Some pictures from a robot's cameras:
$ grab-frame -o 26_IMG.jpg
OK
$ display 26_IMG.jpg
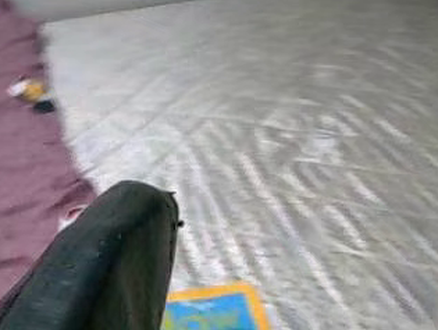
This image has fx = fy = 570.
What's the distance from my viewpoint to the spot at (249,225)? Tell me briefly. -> About 74.3 centimeters.
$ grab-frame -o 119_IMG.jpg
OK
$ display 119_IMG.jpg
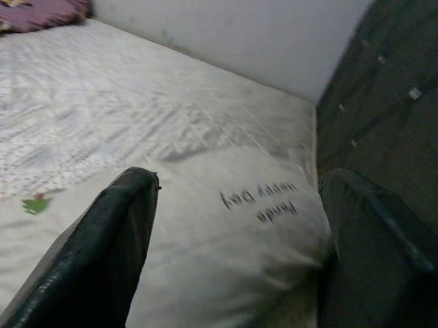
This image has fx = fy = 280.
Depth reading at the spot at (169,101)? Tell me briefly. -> 95.7 centimeters, roughly.
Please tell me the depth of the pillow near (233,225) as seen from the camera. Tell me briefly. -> I'd estimate 38.9 centimeters.
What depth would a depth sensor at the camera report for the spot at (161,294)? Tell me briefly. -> 30.5 centimeters or so.
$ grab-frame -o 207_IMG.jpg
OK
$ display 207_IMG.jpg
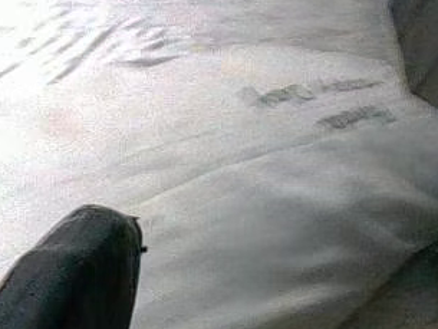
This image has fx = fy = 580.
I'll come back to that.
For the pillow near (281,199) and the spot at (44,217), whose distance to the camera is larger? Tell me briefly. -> The pillow near (281,199) is the farther one.
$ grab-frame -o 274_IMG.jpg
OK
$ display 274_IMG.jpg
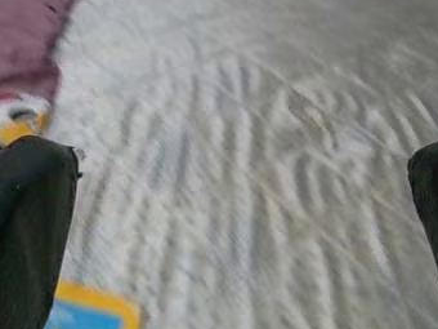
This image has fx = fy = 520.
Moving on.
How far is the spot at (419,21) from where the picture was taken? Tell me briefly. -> 95.5 centimeters or so.
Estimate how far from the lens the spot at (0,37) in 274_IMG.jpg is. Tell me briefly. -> 60.5 centimeters from the camera.
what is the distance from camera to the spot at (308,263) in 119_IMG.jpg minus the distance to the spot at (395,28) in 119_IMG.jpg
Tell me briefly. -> Something like -24.2 centimeters.
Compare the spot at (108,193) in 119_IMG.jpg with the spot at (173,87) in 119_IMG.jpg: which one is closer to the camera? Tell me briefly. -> Closer: the spot at (108,193) in 119_IMG.jpg
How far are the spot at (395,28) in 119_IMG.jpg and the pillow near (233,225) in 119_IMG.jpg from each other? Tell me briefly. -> Around 65.5 centimeters, point to point.
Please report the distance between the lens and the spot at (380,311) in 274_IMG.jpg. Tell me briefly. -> Roughly 45.5 centimeters.
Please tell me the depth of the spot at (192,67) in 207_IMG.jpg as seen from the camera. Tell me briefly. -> Roughly 49.0 centimeters from the viewpoint.
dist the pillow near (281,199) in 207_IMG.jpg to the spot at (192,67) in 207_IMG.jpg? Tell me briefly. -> About 16.6 centimeters.
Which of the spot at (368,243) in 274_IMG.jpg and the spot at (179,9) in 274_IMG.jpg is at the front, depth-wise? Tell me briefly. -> It looks like the spot at (368,243) in 274_IMG.jpg is nearer.
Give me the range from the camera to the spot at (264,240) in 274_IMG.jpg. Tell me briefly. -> I'd say 48.6 centimeters.
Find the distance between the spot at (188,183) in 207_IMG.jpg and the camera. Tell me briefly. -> Close to 35.9 centimeters.
